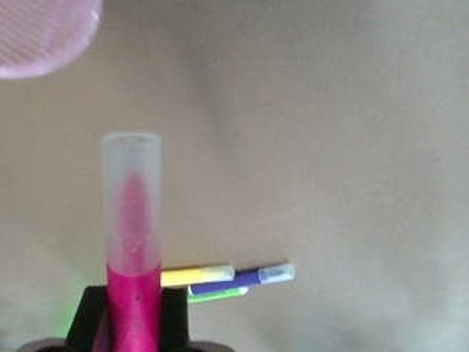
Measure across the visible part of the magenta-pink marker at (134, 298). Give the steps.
True size ≈ 1.4 cm
Endpoints: (109, 299), (160, 298)
Size in the image = √((160 − 109)² + (299 − 298)²) = 51 px
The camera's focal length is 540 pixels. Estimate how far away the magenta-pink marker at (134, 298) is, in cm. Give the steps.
Distance = focal length × true size ÷ size in the image = 540 × 1.4 ÷ 51 = 14.8 cm
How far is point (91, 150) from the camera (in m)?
0.412
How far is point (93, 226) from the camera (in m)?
0.521
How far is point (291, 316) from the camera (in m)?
0.663
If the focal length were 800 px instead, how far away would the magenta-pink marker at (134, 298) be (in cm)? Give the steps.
Distance = focal length × true size ÷ size in the image = 800 × 1.4 ÷ 51 = 22.0 cm
